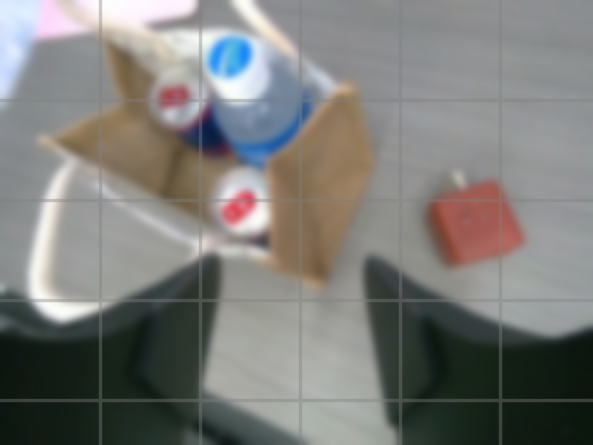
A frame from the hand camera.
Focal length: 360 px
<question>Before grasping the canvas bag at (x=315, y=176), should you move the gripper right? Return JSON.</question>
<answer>{"value": true}</answer>
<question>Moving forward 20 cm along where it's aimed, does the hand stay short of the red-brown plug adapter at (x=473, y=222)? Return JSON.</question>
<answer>{"value": false}</answer>
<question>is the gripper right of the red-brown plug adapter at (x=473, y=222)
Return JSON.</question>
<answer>{"value": false}</answer>
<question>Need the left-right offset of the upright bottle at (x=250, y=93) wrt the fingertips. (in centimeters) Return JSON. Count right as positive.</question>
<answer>{"right_cm": -2.3}</answer>
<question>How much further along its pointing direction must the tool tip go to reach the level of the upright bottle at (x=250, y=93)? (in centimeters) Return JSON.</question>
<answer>{"value_cm": 9.5}</answer>
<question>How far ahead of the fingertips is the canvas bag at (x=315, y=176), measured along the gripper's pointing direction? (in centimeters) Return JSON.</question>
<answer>{"value_cm": 12.9}</answer>
